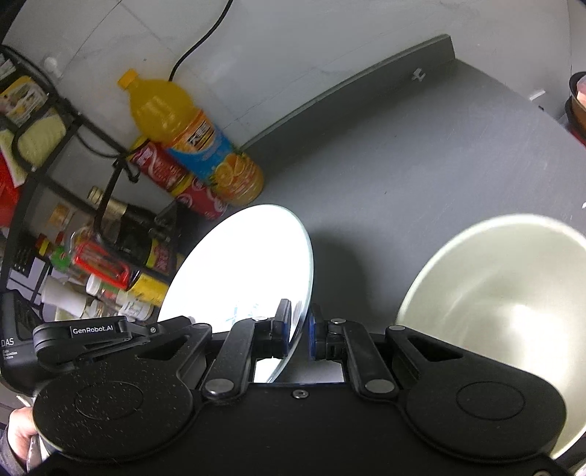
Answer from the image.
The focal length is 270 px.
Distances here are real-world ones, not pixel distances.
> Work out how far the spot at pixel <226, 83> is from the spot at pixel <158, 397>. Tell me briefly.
Roughly 41.2 cm.
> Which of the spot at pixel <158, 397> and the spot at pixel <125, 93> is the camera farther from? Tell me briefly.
That's the spot at pixel <125, 93>.
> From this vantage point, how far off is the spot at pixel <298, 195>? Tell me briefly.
Close to 39.2 cm.
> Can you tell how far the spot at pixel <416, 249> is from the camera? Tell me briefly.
It's 27.5 cm away.
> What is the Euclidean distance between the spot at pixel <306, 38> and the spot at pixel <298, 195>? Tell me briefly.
They're about 24.3 cm apart.
